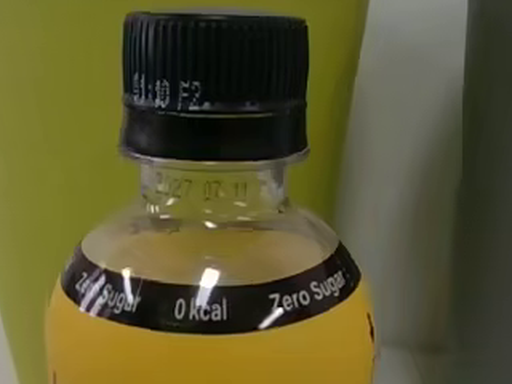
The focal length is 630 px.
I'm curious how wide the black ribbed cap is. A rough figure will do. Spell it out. Twenty-nine millimetres.
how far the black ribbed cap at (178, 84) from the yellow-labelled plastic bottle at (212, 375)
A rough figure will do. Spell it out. Forty-three millimetres.
